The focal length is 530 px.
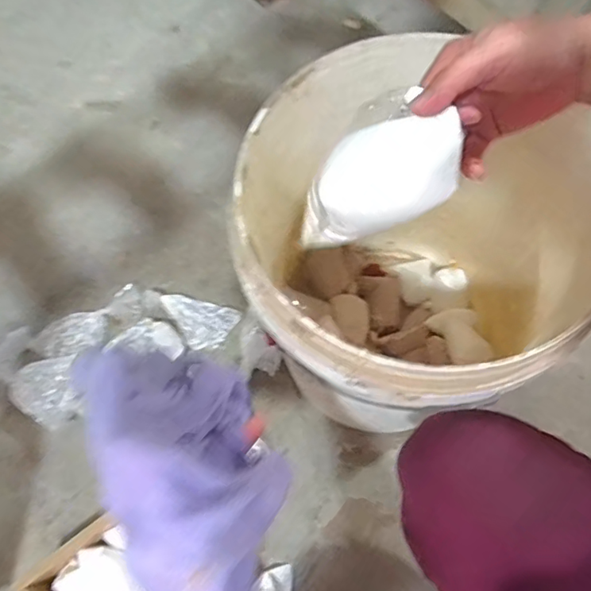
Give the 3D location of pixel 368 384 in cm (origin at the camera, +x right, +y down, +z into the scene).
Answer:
(5.4, 6.6, 38.6)

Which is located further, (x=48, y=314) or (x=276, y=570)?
(x=48, y=314)

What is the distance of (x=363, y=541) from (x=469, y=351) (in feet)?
0.88

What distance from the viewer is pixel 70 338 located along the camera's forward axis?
75.1 cm

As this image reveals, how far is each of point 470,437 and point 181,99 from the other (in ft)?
2.50

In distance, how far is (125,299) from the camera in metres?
0.77

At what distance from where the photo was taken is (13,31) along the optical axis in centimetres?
100.9

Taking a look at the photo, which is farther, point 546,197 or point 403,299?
point 403,299

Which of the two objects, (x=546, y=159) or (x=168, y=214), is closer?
(x=546, y=159)

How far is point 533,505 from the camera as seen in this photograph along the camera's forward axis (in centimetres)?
38.1

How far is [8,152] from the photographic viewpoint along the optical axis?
90.1cm

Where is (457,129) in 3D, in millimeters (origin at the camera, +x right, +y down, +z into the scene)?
(105, -107, 351)

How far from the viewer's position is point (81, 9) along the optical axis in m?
1.02

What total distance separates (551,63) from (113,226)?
2.195 feet

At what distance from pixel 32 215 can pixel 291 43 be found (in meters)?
0.53

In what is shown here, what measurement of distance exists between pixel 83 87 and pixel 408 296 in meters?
0.67

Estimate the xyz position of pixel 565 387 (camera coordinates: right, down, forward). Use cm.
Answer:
(35.6, 12.2, 69.1)

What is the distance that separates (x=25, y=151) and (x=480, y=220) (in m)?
0.73

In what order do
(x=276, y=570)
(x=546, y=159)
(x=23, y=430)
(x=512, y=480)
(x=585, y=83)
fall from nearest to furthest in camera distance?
(x=585, y=83) → (x=512, y=480) → (x=546, y=159) → (x=276, y=570) → (x=23, y=430)

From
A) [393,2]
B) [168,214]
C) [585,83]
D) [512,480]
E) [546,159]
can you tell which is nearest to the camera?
[585,83]

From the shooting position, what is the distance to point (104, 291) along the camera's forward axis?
0.79m

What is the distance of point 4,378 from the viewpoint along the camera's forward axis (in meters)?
0.72

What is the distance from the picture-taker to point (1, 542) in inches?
26.06
